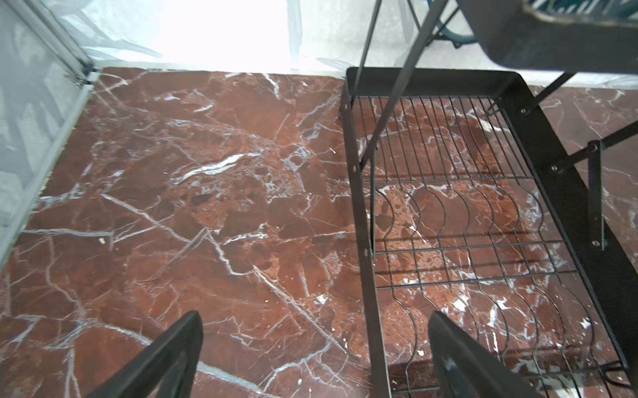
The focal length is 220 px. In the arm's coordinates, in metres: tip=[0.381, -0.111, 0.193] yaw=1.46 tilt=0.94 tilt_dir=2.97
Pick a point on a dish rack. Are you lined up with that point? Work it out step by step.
Dish rack: pixel (488, 246)
Spot straight below the gripper: (305, 320)
Error right in the picture ≈ 0.232 m
Error up in the picture ≈ 0.078 m
Picture right, in the arm's axes = (cos(yaw), sin(yaw)) = (cos(1.46), sin(1.46)) = (0.111, 0.994)
Picture up, in the arm's axes = (-sin(yaw), cos(yaw)) = (-0.994, 0.111)
Move = error right · picture right + error up · picture up = 0.232 · (0.111, 0.994) + 0.078 · (-0.994, 0.111) = (-0.052, 0.239) m
New position = tip + move = (0.381, -0.111) + (-0.052, 0.239) = (0.329, 0.128) m
Distance to move = √((-0.052)² + 0.239²) = 0.245 m
Lined up (within 0.02 m)? 0.245 ≥ 0.02, so no
